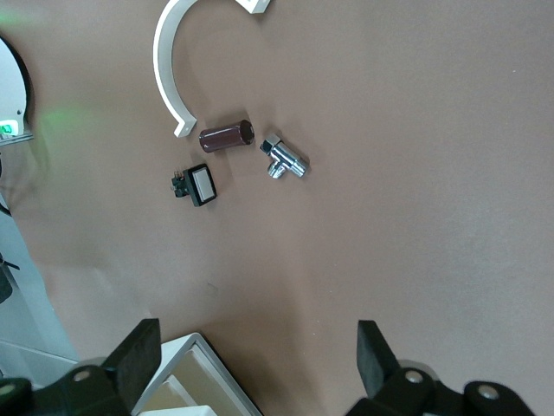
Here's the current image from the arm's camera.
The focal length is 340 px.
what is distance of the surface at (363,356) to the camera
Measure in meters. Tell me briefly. Estimated at 0.138 m.
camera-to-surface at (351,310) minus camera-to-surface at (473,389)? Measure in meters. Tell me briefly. It's 0.348 m deeper.
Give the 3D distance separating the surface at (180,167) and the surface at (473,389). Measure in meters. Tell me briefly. I'd say 0.437 m.
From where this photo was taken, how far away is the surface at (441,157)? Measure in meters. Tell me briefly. Depth: 0.329 m.
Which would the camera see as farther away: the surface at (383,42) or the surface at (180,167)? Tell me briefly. My answer is the surface at (180,167).
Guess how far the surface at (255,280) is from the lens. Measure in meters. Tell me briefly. Roughly 0.494 m.
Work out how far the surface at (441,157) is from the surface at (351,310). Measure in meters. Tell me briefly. I'd say 0.228 m.
